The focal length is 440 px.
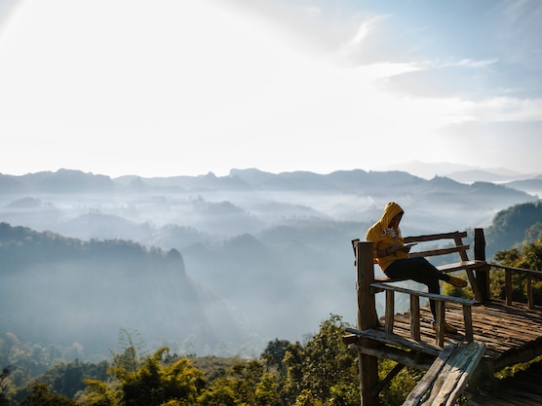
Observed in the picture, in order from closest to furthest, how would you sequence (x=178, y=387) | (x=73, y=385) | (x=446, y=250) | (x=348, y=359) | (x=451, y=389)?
(x=451, y=389)
(x=446, y=250)
(x=178, y=387)
(x=348, y=359)
(x=73, y=385)

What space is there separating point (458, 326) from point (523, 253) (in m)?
18.5

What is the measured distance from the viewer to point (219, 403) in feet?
46.0

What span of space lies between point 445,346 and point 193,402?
11612 millimetres

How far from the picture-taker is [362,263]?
5.66 meters

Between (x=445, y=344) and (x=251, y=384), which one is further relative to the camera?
(x=251, y=384)

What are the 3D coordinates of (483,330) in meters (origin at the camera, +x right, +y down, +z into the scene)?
(3.09, 1.86, 6.33)

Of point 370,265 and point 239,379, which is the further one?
point 239,379

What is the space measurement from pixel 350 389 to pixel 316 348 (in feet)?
25.0

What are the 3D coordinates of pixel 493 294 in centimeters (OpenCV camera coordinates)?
(1152, 475, 2247)

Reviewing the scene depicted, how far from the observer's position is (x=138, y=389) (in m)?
15.5

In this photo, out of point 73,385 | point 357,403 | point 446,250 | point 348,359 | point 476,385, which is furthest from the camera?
point 73,385

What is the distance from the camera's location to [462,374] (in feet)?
14.8

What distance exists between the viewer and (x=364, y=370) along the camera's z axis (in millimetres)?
6311

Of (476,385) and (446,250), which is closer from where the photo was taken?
(476,385)

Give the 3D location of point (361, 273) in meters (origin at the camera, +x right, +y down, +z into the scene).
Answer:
(1.18, 0.92, 5.70)

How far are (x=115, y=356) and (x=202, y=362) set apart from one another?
41980mm

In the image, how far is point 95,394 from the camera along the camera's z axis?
1610 cm

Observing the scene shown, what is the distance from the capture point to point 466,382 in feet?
14.3

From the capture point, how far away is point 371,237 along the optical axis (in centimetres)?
583

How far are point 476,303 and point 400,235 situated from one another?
1472mm

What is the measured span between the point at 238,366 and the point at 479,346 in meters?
12.2

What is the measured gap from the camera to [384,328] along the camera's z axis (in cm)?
595
